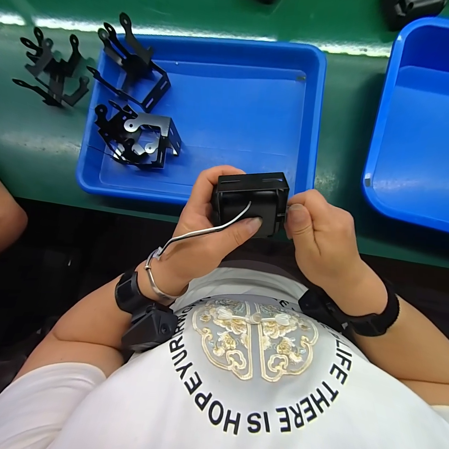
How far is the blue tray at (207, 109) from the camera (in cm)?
30.7
